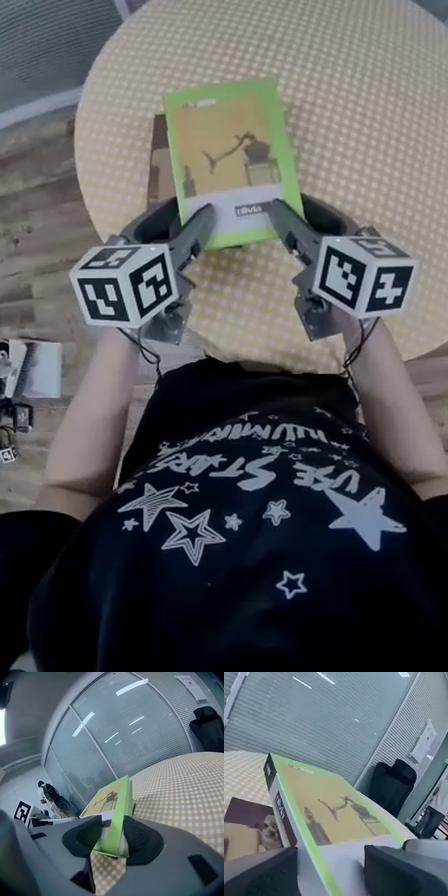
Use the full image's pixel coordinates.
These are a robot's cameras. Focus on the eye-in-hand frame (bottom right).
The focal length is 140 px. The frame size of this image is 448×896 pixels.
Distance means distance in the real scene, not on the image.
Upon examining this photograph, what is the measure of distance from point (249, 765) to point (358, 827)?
0.476 meters

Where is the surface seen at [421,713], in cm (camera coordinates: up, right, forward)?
(72.8, 89.3, 127.2)

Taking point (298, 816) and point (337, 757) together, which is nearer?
point (298, 816)

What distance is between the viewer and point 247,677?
0.539m

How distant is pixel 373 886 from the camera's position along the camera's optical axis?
0.279 feet

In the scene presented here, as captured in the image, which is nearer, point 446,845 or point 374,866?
point 374,866

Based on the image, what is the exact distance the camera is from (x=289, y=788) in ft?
0.423

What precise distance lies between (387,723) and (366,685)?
0.388 m

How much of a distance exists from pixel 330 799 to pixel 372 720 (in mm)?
1061

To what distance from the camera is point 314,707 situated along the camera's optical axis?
79.2 cm

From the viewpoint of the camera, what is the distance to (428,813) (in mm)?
2427

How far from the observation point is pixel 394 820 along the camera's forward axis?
0.766 meters

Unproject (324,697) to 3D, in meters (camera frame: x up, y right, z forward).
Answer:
(0.530, -0.066, 0.790)

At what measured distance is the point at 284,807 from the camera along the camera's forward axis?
0.118 metres

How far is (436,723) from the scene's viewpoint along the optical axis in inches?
58.90

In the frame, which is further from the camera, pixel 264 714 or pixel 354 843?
pixel 264 714

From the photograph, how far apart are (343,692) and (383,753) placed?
675mm
